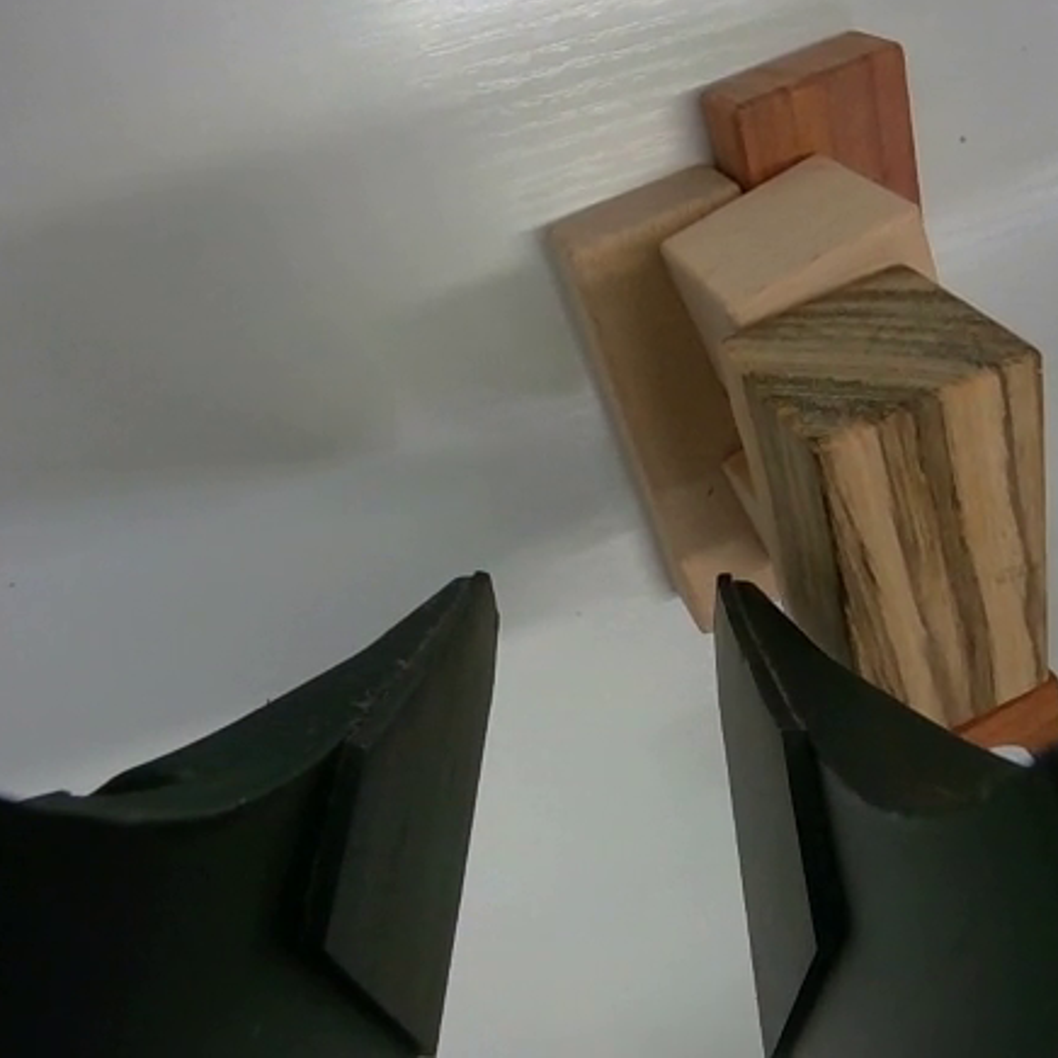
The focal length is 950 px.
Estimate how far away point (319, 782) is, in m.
0.071
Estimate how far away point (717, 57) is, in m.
0.151
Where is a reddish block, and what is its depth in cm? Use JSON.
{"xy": [816, 107], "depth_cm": 14.6}
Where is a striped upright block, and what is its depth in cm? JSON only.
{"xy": [901, 501], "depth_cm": 11.1}
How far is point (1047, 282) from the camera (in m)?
0.197
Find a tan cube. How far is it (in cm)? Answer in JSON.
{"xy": [792, 246], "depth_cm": 13.1}
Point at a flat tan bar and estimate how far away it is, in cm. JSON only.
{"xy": [629, 367], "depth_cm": 16.1}
